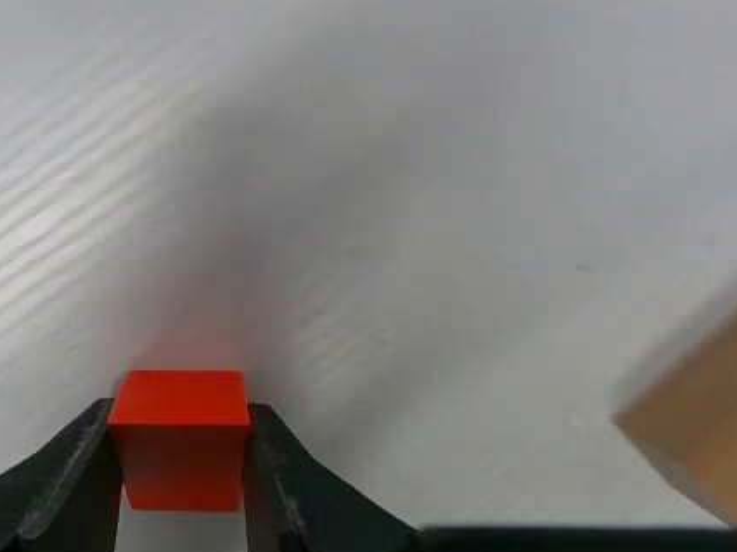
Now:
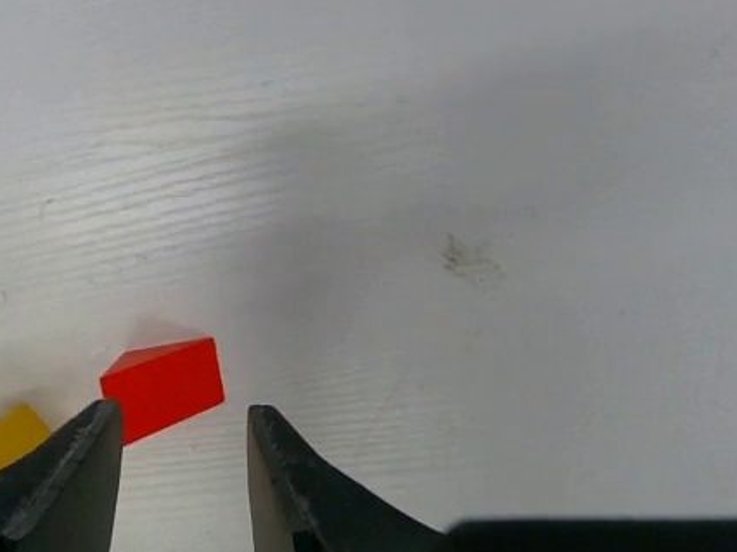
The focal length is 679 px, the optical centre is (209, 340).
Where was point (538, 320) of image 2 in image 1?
out of view
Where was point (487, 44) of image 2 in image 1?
out of view
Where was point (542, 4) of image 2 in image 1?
out of view
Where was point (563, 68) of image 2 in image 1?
out of view
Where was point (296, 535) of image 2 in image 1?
on the gripper
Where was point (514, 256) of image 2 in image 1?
out of view
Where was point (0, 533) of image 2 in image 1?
on the gripper
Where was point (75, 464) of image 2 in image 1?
on the gripper
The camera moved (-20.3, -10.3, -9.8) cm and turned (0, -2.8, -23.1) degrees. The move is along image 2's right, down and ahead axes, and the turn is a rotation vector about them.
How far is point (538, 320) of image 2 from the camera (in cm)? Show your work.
Same point in image 1: out of view, so can't triangulate
Depth by eye ≈ 23.1 cm
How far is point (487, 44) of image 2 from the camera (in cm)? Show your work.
Same point in image 1: out of view, so can't triangulate
Depth by eye ≈ 21.4 cm
